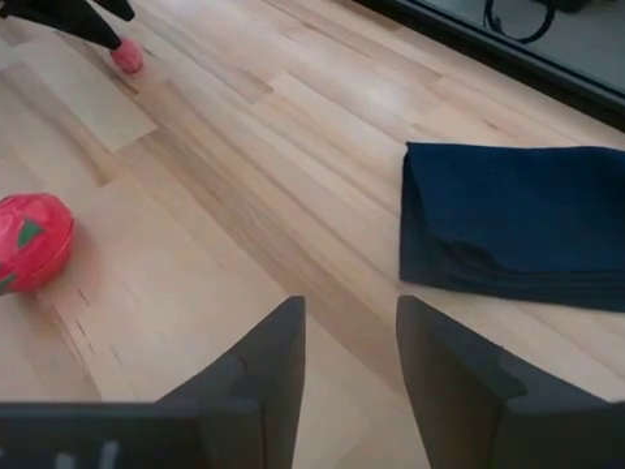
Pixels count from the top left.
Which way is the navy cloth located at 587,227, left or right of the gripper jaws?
Right.

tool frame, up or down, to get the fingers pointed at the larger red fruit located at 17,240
Down.

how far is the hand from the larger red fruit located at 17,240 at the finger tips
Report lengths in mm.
211 millimeters.

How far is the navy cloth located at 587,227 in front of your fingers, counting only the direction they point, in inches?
6.0 inches.

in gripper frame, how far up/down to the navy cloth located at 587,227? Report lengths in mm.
Down by 31 millimeters.

